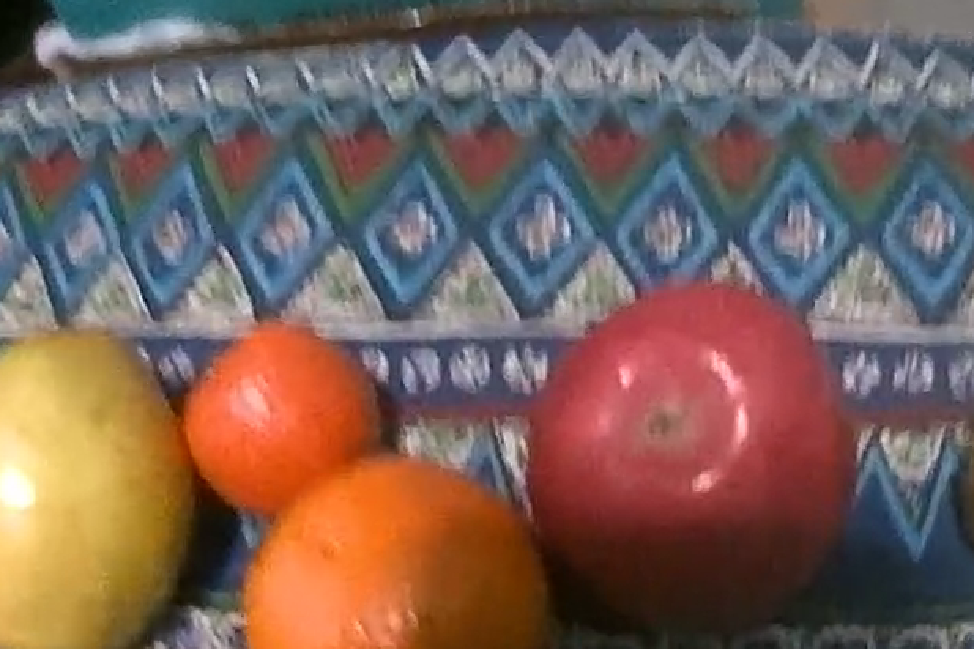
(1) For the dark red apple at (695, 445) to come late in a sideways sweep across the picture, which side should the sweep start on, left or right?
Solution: left
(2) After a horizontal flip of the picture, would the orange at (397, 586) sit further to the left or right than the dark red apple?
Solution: right
